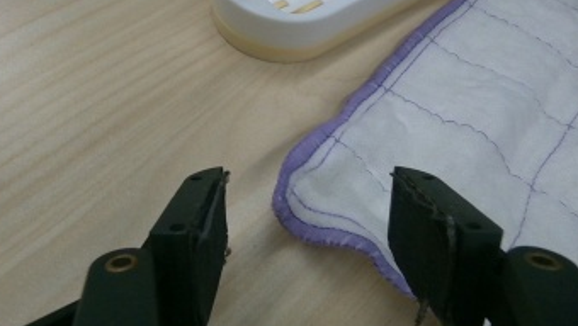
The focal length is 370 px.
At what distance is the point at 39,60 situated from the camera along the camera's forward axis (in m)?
0.158

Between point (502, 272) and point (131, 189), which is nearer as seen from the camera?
point (502, 272)

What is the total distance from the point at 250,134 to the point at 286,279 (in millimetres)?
60

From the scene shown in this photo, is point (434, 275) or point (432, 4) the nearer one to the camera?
point (434, 275)

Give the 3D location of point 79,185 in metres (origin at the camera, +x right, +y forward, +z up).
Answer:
(-0.078, 0.134, -0.008)

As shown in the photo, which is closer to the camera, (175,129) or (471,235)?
(471,235)

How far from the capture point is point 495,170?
0.161m

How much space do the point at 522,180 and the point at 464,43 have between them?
3.14 inches

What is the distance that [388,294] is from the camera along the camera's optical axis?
0.429 ft

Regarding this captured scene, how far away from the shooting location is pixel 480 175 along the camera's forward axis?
0.521 ft

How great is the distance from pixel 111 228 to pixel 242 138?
0.060m

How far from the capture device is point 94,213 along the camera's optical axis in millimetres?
130

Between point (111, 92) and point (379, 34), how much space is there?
0.133m

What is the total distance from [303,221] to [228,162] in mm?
38

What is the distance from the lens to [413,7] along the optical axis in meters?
0.205

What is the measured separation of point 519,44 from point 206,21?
166 millimetres

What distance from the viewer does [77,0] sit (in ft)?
0.579

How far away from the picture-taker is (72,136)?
0.469ft

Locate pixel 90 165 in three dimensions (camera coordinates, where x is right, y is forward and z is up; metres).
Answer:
(-0.076, 0.139, -0.001)

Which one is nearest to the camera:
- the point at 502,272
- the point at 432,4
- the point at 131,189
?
the point at 502,272

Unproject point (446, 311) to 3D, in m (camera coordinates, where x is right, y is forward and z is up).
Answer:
(0.031, 0.074, -0.030)

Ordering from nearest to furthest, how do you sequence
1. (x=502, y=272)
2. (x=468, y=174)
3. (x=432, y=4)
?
(x=502, y=272)
(x=468, y=174)
(x=432, y=4)

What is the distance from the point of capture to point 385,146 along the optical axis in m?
0.158
